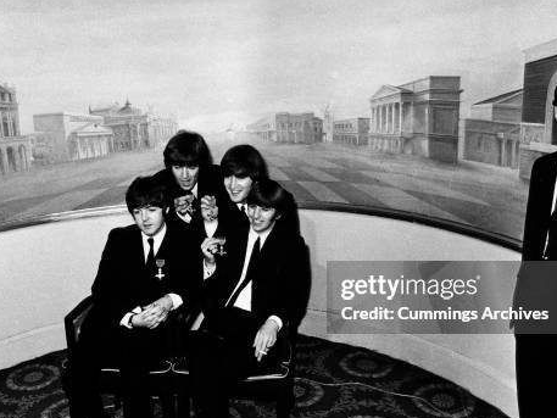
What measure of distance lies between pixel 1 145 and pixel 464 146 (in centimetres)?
315

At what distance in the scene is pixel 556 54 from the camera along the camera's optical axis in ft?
9.37

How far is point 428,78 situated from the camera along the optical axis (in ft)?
11.6

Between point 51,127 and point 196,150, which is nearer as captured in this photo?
point 196,150

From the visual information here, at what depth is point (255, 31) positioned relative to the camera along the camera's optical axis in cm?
404

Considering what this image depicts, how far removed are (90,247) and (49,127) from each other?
955 mm

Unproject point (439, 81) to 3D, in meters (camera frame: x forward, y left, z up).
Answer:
(3.50, -1.04, 0.83)

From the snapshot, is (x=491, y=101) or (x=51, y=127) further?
(x=51, y=127)

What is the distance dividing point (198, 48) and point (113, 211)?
55.9 inches

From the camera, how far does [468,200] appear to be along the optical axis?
3442mm

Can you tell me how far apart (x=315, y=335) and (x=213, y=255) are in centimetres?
162

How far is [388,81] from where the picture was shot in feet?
12.3

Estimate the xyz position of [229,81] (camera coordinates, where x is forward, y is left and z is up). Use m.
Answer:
(4.20, 0.39, 1.01)

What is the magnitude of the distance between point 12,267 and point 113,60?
5.54 ft

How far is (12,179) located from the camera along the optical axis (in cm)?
372

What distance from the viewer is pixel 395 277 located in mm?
3973

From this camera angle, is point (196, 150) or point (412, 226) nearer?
point (196, 150)

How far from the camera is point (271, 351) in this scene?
2719mm

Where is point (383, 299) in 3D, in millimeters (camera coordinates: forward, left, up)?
(4095, -806, -695)

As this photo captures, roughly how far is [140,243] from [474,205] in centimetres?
207

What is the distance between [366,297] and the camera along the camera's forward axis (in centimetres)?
420
